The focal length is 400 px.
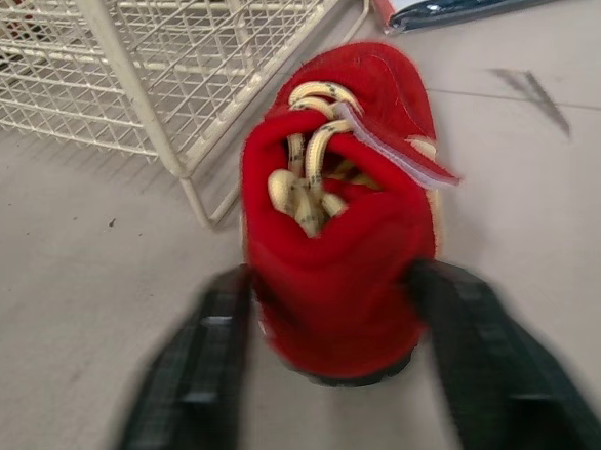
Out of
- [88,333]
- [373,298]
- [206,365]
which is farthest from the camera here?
[88,333]

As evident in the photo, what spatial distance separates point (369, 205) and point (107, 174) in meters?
0.159

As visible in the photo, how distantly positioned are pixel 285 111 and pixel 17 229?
14.7cm

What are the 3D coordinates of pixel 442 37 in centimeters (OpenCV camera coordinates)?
(8.7, -11.5, 24.6)

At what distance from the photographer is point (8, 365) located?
0.460ft

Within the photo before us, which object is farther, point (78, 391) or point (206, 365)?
point (78, 391)

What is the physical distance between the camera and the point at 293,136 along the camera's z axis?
122mm

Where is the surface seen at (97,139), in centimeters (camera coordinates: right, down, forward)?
(-11.5, -4.8, 22.6)

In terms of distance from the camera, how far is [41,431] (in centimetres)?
12.3

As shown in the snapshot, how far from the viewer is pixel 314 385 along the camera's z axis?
11.6 centimetres

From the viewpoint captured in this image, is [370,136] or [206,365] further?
[370,136]

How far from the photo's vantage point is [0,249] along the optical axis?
0.591 feet

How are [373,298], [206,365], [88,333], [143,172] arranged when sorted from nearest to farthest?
[206,365], [373,298], [88,333], [143,172]

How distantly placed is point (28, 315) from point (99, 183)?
0.243ft

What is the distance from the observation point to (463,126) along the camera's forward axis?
0.186 m

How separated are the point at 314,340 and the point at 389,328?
2.0 cm

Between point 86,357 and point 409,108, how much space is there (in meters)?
0.163

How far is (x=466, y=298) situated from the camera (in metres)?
0.076

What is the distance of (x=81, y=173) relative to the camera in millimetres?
210

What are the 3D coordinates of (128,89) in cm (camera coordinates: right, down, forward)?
(-5.3, -4.1, 12.2)

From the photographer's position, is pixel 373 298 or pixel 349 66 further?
pixel 349 66

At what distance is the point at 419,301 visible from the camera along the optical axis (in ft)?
0.323

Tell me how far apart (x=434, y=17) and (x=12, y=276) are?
10.73 inches
